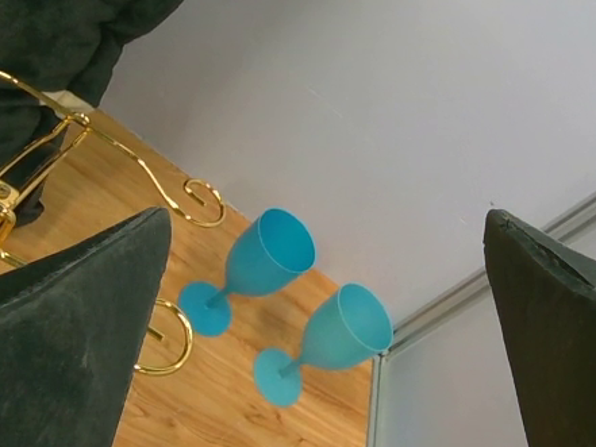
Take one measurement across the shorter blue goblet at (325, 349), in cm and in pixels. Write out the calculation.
Actual size ≈ 18.5 cm
Edges: (266, 397), (382, 303)
Size in pixels = √((382 − 266)² + (397 − 303)²) = 149 px
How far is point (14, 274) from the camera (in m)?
0.095
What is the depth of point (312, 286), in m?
0.826
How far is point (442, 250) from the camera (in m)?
0.812
